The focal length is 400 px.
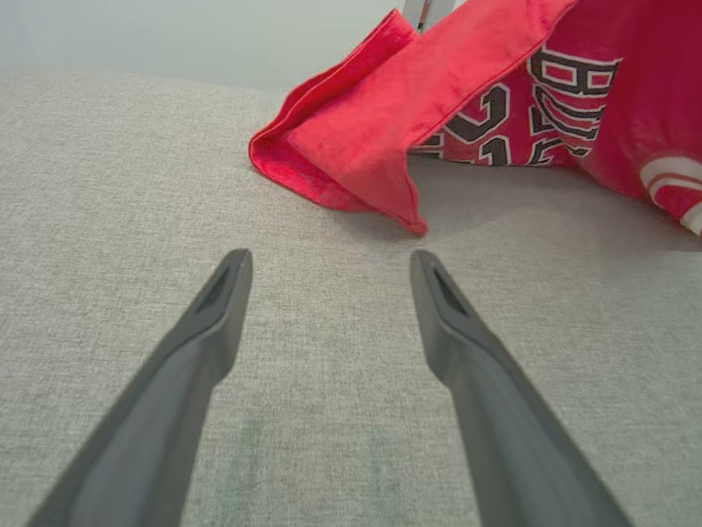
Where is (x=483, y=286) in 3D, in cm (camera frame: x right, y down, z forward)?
(7.2, 1.3, 22.1)

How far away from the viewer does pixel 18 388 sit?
0.137 metres

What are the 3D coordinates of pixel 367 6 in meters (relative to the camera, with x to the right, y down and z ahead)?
(0.027, -0.396, 0.583)

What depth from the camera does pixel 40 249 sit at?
17.9 cm

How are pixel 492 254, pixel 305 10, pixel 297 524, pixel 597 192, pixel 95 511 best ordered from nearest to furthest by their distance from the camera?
pixel 95 511, pixel 297 524, pixel 492 254, pixel 597 192, pixel 305 10

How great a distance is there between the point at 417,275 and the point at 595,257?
0.211m

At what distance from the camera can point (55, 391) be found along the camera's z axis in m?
0.140

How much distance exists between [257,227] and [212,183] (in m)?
0.049

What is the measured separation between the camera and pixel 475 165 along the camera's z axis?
317 mm

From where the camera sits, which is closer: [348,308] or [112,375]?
[112,375]

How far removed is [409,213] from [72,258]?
0.567ft

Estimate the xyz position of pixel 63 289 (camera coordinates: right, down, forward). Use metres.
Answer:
(-0.130, 0.012, 0.167)

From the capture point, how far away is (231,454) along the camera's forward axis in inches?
5.58

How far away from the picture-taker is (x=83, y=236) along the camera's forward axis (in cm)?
18.9

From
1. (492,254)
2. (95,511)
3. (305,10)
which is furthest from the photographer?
(305,10)

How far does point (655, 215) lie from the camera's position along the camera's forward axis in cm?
31.6

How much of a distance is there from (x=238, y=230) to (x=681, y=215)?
31.3 cm

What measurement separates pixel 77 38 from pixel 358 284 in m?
0.655

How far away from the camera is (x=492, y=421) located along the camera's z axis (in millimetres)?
68

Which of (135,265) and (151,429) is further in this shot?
(135,265)

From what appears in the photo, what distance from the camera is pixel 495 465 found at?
6.5 cm

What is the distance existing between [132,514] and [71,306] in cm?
14.4

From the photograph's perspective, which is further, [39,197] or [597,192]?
[597,192]
